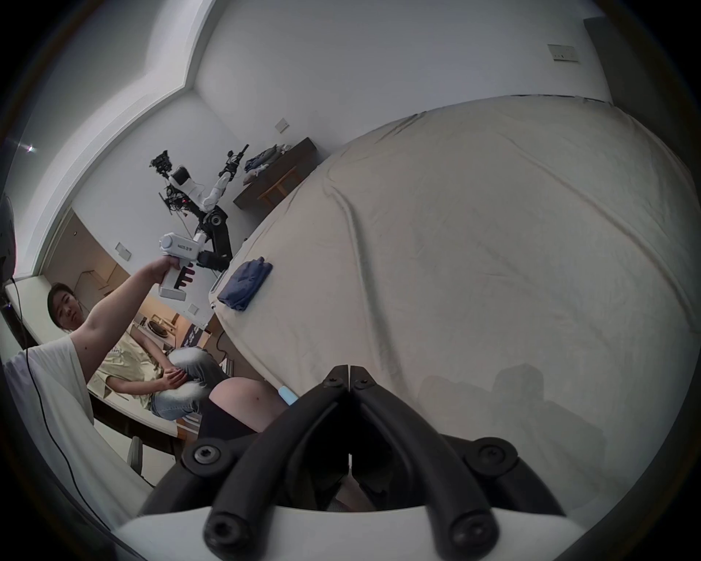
How far back is the surface at (513, 154) relative to the surface at (507, 277), as seen by the camera in cm?
11.0
Tell me the distance from the viewpoint to the surface at (514, 245). (in cm)
21.0
Between the surface at (507, 277) and the surface at (373, 111), how far is it in cm?
144.7
Do you think the surface at (373, 111) or the surface at (500, 421) is closer to the camera?
surface at (500, 421)
Which one's nearer, the surface at (283, 418) or the surface at (279, 211)?
surface at (283, 418)
